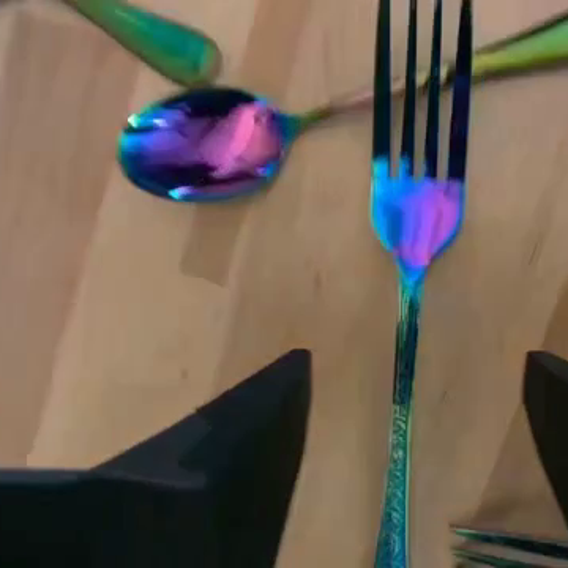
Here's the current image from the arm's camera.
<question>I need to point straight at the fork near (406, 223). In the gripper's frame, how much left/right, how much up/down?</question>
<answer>In the tool frame, pointing the fingers straight at the fork near (406, 223) calls for a shift of 0.1 inches to the right and 1.0 inches up.</answer>
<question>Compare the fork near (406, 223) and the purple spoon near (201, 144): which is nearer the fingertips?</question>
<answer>Among the fork near (406, 223) and the purple spoon near (201, 144), the end effector's fingertips are closer to the fork.</answer>
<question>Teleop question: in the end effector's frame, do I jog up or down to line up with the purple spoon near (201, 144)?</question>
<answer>In the tool frame, the vertical direction toward the purple spoon near (201, 144) is up.</answer>
